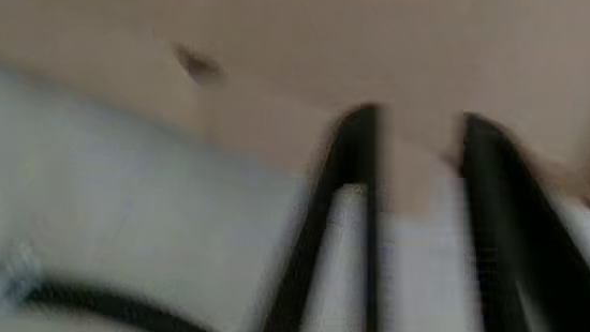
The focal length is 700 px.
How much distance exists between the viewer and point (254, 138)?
1.285 feet

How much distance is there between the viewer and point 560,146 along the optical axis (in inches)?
23.81

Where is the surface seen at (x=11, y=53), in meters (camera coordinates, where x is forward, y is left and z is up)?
(0.375, 0.146, 0.059)

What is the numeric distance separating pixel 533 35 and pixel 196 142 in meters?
0.28

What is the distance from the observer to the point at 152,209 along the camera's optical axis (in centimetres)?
48.1

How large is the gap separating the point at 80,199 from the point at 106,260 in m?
0.05

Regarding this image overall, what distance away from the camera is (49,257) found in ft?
1.51

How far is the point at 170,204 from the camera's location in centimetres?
48.5

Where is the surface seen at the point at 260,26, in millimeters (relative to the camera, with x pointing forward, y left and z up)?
(419, 20, 84)

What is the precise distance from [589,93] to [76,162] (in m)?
0.43

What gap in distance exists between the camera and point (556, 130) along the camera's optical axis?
23.29 inches

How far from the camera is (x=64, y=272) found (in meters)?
0.47

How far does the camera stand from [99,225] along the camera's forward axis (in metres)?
0.47

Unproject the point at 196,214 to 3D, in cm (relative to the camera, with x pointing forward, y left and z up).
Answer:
(49.6, 6.8, -3.3)

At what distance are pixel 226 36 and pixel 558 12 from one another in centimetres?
29.3

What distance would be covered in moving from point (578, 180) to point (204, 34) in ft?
1.26

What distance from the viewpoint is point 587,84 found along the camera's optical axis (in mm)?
591
